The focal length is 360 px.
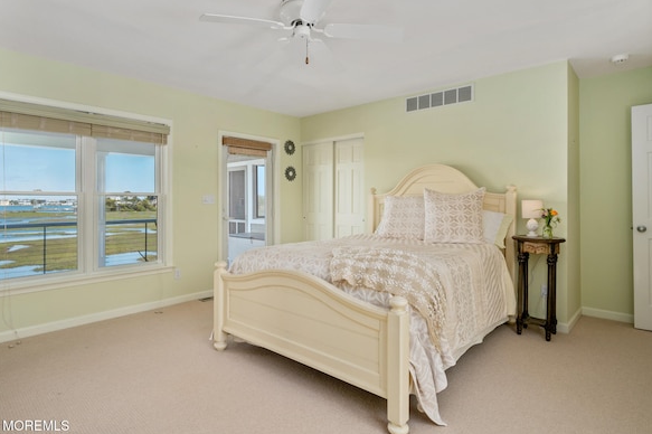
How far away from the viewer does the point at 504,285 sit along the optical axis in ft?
10.6

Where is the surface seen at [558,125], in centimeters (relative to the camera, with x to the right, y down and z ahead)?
(217, -85, 342)

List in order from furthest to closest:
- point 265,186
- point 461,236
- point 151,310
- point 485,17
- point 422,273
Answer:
point 265,186 → point 151,310 → point 461,236 → point 485,17 → point 422,273

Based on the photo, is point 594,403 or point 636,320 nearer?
point 594,403

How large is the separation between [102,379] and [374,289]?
193 cm

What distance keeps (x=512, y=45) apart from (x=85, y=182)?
164 inches

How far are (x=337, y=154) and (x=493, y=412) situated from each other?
12.6 feet

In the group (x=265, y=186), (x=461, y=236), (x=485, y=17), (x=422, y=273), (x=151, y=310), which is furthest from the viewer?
(x=265, y=186)

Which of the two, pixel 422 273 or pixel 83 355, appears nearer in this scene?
pixel 422 273

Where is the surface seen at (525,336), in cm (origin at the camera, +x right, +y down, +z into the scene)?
(178, 107, 331)

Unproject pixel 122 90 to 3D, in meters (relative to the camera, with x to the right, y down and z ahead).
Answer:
(-2.16, -1.34, 3.72)

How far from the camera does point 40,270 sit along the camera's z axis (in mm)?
3360

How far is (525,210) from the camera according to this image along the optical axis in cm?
331

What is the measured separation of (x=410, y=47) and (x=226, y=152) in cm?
271

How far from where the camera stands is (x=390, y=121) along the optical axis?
4587 mm

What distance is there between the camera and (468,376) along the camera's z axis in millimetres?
2524

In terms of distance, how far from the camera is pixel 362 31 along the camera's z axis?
2.31m

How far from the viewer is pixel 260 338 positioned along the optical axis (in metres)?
2.67

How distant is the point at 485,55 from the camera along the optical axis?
325 centimetres

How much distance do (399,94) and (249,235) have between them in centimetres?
290

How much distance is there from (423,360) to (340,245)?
1.45 meters

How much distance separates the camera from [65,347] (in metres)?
2.94
